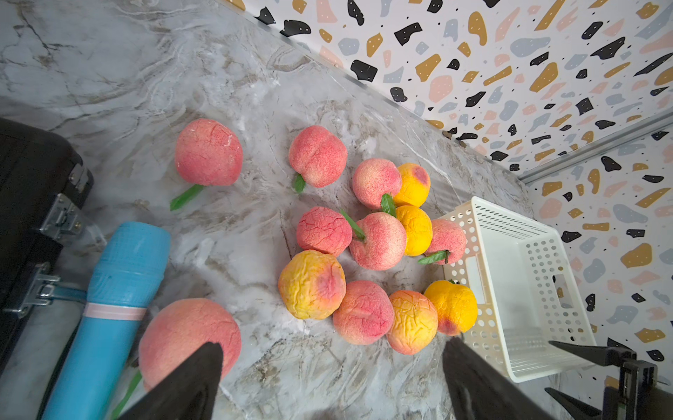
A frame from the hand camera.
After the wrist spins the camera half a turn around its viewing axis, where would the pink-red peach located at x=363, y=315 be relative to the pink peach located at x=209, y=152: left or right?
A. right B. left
B
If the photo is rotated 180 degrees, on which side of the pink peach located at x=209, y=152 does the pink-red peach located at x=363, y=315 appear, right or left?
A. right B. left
B
